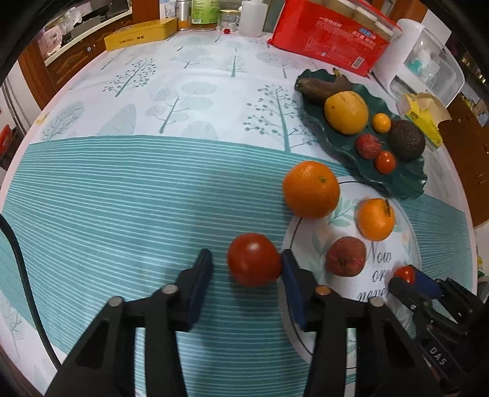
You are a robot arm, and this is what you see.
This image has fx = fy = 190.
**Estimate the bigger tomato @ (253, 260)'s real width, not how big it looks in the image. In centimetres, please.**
3.1 cm

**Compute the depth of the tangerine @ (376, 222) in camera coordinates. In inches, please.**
5.0 in

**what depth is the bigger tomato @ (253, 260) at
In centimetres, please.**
10.3 cm

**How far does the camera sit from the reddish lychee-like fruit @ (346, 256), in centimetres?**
11.5 cm

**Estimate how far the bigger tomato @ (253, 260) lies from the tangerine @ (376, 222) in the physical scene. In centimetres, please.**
10.8 cm

